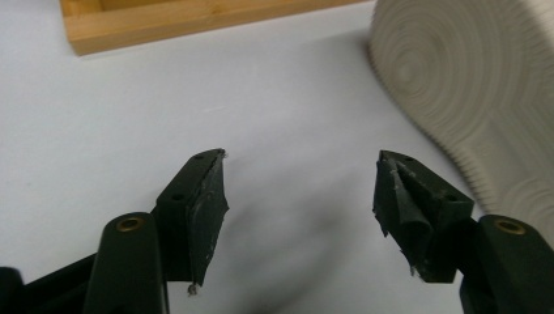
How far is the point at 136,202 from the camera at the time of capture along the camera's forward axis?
4.52 inches

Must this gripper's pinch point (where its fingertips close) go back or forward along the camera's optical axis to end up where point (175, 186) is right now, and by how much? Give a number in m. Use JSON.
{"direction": "back", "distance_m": 0.040}

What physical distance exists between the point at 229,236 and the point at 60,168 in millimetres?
77

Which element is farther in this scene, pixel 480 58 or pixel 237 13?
pixel 237 13

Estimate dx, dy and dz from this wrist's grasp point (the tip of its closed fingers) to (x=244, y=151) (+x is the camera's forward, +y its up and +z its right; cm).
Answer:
(2.0, 1.0, -2.5)

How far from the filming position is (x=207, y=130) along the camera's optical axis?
5.40 inches

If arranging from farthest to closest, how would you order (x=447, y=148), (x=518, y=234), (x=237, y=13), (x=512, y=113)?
(x=237, y=13) → (x=447, y=148) → (x=512, y=113) → (x=518, y=234)

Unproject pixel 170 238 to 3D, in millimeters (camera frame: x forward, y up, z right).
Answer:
(68, -19, -26)

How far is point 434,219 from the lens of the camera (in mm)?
70

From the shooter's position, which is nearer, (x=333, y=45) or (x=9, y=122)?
(x=9, y=122)

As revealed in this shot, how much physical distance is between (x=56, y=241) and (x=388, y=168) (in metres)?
0.121

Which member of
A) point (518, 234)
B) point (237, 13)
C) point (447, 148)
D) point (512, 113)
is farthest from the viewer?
point (237, 13)

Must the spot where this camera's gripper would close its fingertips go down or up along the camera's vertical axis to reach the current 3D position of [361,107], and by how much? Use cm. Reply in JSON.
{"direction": "up", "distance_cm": 3.5}

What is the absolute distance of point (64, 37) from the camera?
6.22 inches

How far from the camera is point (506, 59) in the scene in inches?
4.06

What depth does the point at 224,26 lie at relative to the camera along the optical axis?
17.8 cm

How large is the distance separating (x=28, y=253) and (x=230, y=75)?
117 mm

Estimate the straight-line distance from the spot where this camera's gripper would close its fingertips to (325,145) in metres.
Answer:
0.033

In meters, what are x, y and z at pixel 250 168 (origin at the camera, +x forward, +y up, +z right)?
(0.129, -0.005, -0.012)

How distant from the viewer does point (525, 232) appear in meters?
0.063

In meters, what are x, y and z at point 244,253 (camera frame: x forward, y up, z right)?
(0.110, -0.037, -0.012)

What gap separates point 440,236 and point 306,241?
0.056 m

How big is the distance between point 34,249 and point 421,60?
0.180 m

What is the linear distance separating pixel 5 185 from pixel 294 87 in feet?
0.448

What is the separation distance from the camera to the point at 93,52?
15.4 cm

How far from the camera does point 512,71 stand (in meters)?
0.103

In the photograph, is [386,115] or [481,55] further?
[386,115]
